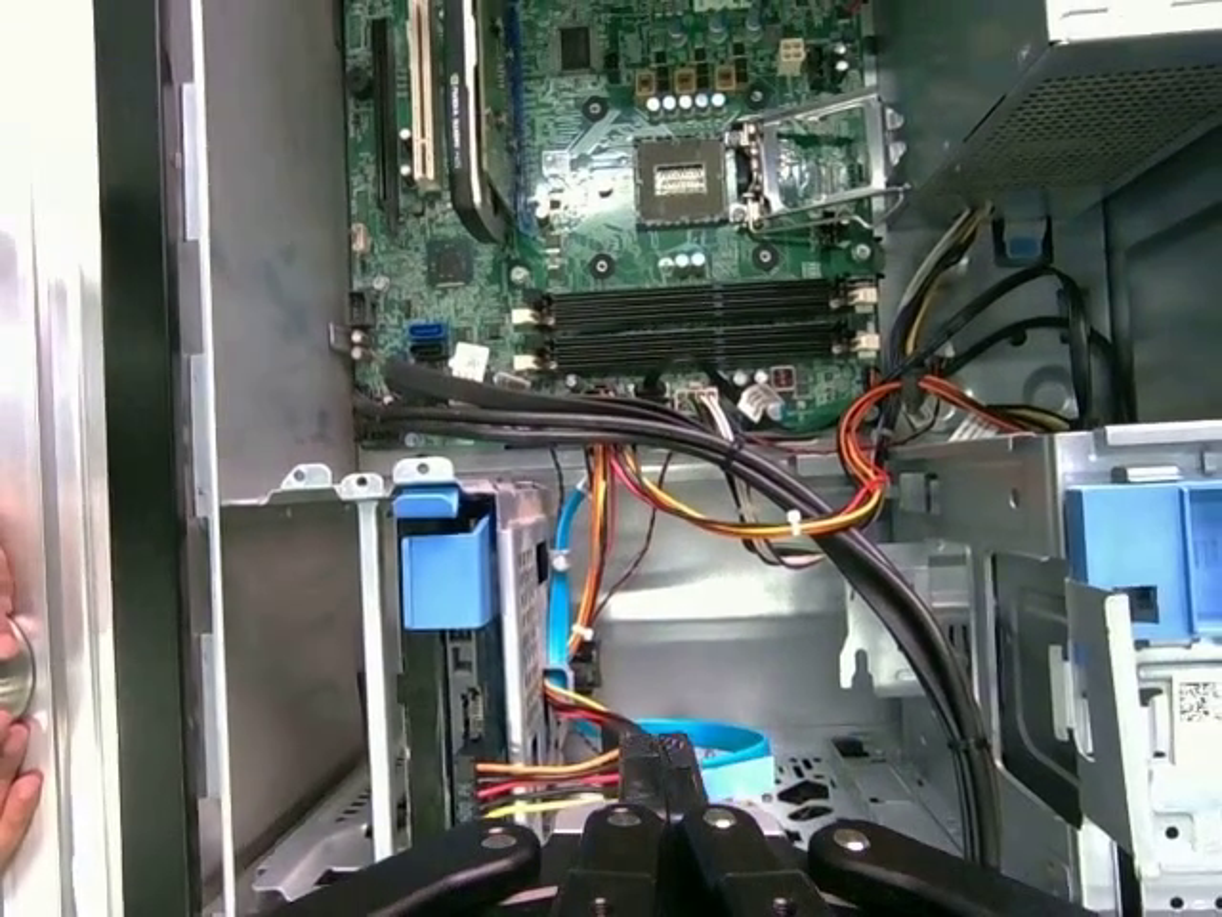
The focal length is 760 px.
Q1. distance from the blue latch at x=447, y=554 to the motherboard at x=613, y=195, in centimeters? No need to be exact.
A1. ~21 cm

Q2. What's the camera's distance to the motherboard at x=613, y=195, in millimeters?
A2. That's 352 mm.

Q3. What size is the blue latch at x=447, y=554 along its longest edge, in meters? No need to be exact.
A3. Somewhere around 0.04 m.

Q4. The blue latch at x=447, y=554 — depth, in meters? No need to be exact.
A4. Somewhere near 0.21 m.

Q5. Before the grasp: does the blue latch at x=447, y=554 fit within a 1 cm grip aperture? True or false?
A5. False

